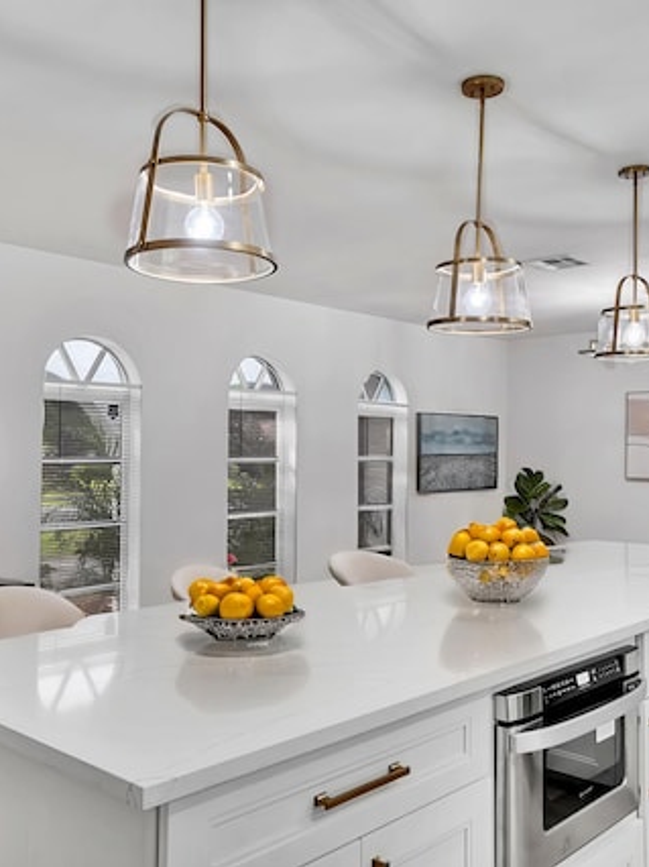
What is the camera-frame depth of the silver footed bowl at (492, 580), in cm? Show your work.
Edges: (447, 572), (545, 572)
Physical size across the view ~ 29.0 cm
Size in the image = 545 - 447 = 98 px
Focal length ~ 850 px
Depth = focal length * physical size / size in the image = 850 * 29.0 / 98 = 251.5 cm
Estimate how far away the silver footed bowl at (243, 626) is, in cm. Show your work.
Edges: (179, 619), (304, 613)
Physical size across the view ~ 28.7 cm
Size in the image = sqrt((304 - 179)**2 + (619 - 613)**2) = 125 px
Depth = focal length * physical size / size in the image = 850 * 28.7 / 125 = 195.2 cm
